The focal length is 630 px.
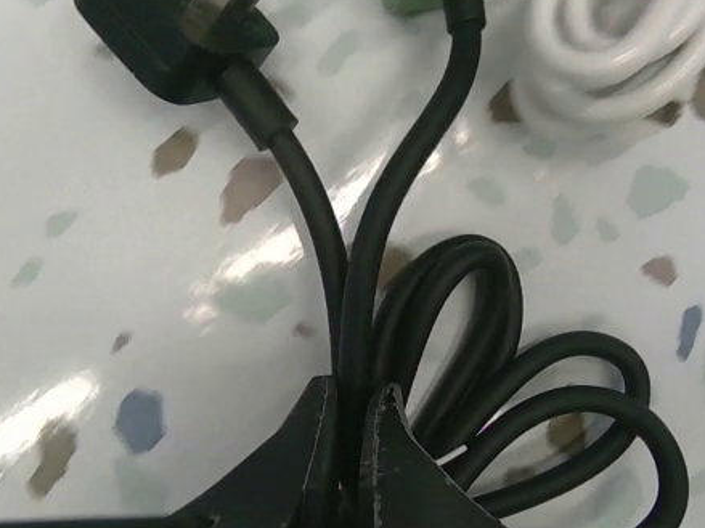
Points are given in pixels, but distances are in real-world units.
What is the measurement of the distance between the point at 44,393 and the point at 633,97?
0.511ft

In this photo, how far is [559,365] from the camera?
0.557 feet

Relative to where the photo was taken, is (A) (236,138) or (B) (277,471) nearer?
(B) (277,471)

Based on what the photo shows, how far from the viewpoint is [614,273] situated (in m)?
0.17

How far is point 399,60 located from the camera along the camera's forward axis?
171 millimetres

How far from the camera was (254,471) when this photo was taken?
90mm

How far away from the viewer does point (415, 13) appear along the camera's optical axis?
17.2cm

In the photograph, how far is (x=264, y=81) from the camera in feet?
0.46

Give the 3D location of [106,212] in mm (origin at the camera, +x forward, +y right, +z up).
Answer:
(160, -61, 13)

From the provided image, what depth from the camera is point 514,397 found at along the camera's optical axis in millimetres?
168

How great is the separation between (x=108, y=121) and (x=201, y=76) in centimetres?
4.1

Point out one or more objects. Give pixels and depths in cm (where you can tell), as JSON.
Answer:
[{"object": "plug", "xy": [172, 5], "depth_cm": 12.9}, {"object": "black cord", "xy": [423, 142]}, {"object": "bundled white cable", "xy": [636, 13]}]

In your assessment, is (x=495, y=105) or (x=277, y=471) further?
(x=495, y=105)

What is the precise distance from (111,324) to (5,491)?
0.05 metres

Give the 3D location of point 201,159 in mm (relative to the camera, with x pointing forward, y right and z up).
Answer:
(164, -38, 27)

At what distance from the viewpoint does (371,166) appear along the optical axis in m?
0.17

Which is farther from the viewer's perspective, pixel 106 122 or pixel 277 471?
pixel 106 122

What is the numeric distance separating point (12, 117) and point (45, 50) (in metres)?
0.02
